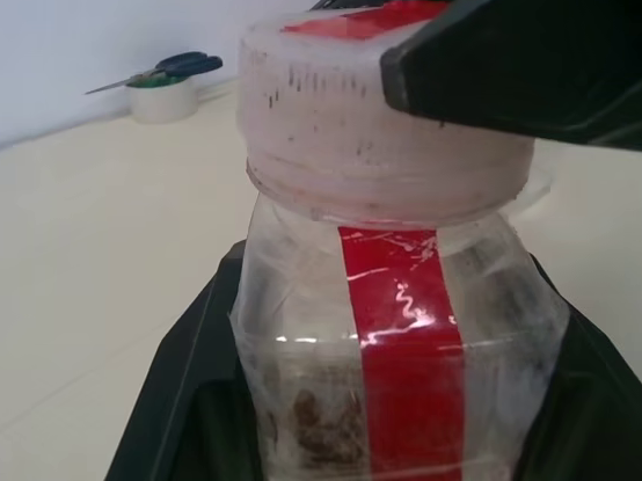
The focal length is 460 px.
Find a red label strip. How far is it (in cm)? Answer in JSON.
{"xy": [403, 315], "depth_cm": 5.7}
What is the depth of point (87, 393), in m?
0.240
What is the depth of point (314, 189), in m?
0.061
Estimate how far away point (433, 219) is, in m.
0.060
